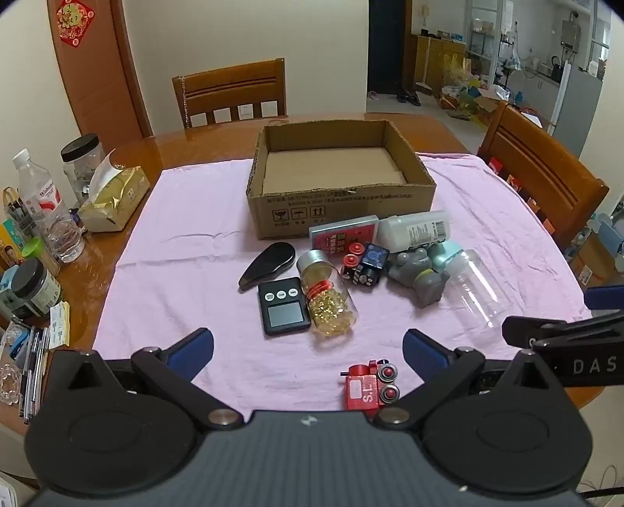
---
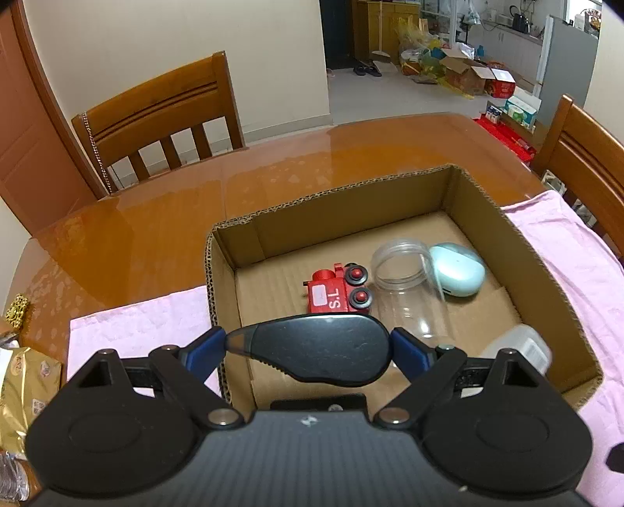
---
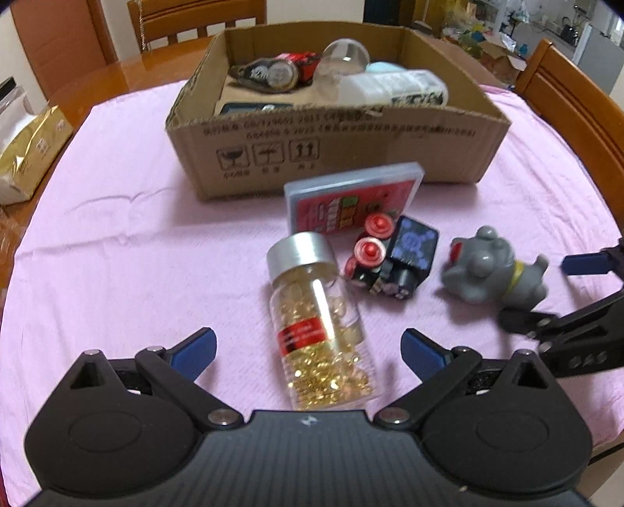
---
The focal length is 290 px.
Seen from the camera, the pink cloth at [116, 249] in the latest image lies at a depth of 196 mm.
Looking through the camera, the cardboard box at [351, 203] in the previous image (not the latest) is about 261 mm away.
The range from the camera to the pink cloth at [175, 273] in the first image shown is 370 mm.
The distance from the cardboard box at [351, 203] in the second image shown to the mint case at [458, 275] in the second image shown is 116 mm.
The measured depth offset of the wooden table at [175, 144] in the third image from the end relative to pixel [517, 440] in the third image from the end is 614 mm.
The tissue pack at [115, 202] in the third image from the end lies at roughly 415 mm from the camera.
